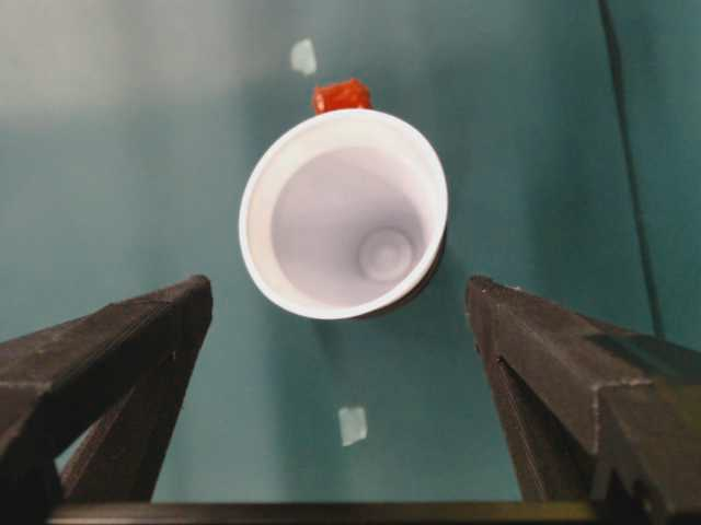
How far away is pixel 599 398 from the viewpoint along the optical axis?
0.219 ft

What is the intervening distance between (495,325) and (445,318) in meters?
0.22

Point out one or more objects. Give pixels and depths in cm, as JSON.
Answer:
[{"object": "cup", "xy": [343, 213], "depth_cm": 29.9}, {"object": "holder", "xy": [341, 96], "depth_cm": 26.8}]

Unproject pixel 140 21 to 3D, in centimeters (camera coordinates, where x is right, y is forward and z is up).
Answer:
(-11.1, 33.8, 13.7)

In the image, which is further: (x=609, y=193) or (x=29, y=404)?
(x=609, y=193)

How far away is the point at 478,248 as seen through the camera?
1.074 ft

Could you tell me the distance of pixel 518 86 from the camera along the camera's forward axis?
33.1 cm

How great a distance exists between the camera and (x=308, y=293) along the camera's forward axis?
0.26 metres

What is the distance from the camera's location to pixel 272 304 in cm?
32.8

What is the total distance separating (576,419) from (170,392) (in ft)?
0.21

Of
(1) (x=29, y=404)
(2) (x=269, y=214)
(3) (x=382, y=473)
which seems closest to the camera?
(1) (x=29, y=404)

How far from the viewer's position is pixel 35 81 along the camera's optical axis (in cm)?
33.7

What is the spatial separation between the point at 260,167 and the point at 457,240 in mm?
114

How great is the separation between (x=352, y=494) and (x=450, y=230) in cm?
13.4

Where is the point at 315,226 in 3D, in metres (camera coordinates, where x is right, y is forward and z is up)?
(-0.020, 0.290, 0.029)

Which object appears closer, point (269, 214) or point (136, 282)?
point (269, 214)

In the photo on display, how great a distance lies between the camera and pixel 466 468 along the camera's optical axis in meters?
0.32

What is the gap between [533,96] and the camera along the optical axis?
331 millimetres
